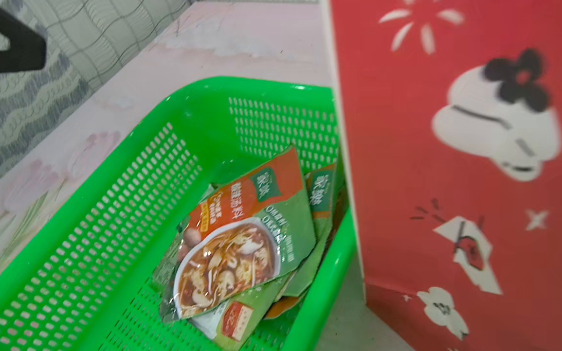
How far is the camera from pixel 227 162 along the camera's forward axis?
0.418m

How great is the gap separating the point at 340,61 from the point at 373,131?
31 millimetres

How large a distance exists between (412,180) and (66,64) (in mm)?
740

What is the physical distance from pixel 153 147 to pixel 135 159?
0.023 meters

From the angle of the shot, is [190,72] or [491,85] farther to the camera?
[190,72]

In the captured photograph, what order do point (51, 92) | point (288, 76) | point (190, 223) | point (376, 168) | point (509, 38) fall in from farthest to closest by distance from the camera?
point (51, 92) → point (288, 76) → point (190, 223) → point (376, 168) → point (509, 38)

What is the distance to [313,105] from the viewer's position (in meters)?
0.309

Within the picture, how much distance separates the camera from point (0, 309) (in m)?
0.264

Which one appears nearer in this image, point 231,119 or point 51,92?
point 231,119

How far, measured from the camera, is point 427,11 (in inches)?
3.73

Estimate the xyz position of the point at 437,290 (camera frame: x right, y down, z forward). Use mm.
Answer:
(96, 66, 197)

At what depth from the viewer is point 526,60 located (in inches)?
3.46

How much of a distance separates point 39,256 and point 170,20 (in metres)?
0.689

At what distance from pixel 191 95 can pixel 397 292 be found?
28.5cm

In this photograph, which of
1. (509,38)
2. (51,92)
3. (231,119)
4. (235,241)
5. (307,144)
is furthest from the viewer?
(51,92)

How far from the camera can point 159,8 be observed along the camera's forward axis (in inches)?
31.22

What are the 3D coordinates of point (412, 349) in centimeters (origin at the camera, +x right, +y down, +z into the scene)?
(10.0, 12.5, 24.4)

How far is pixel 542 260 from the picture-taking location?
0.362ft

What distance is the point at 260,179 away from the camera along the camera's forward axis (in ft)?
1.019

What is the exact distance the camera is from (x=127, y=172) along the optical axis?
0.337 m

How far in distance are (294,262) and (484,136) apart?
0.152 meters

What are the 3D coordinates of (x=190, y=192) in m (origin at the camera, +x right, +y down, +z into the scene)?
(-0.111, 0.020, 0.397)

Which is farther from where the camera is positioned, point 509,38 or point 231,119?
point 231,119
